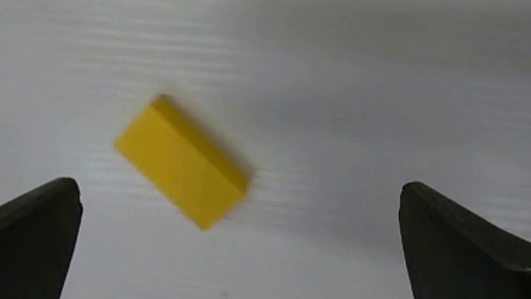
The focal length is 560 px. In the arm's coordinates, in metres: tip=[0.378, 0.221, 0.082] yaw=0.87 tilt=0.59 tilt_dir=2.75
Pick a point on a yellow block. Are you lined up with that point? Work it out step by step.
Yellow block: pixel (165, 145)
Spot straight below the gripper: (279, 121)
Gap right in the image: about -0.041 m
Gap up in the image: about -0.009 m
Image right, in the arm's axes = (cos(yaw), sin(yaw)) = (cos(0.87), sin(0.87)) = (0.645, 0.764)
Image up, in the arm's axes = (-sin(yaw), cos(yaw)) = (-0.764, 0.645)
Move = gap right * image right + gap up * image up = -0.041 * (0.645, 0.764) + (-0.009) * (-0.764, 0.645) = (-0.020, -0.037) m
Goal = tip + move = (0.378, 0.221) + (-0.020, -0.037) = (0.358, 0.184) m
Length of the move = sqrt((-0.020)^2 + (-0.037)^2) = 0.042 m
Lined up (within 0.02 m)? 0.042 >= 0.02, so no
